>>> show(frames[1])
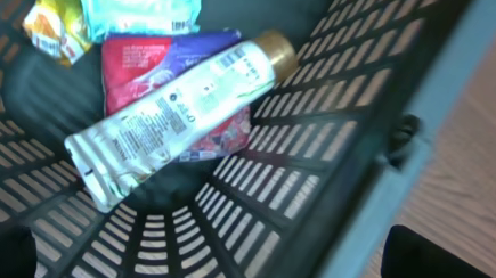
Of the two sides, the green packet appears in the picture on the left.
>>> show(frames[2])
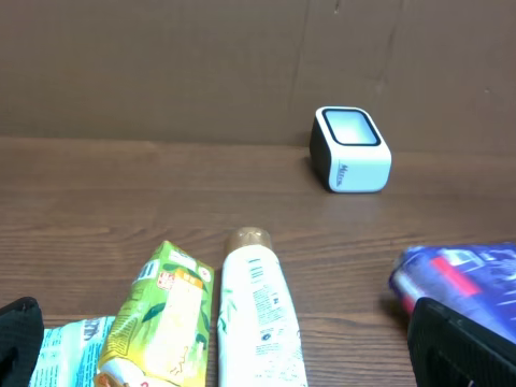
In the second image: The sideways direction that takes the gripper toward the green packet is left.
